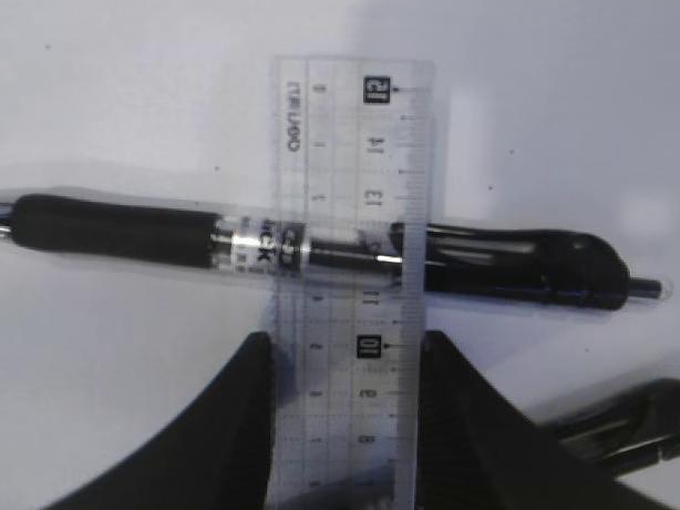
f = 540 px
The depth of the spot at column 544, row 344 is 12.4cm.
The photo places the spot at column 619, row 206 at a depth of 11.7cm.
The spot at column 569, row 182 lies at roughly 11.6cm from the camera.
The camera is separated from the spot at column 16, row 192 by 11.5cm.
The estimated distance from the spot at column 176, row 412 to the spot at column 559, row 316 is 8.9cm.
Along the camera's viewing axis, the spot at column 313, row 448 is 11.7cm out.
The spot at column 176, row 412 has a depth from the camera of 12.5cm.
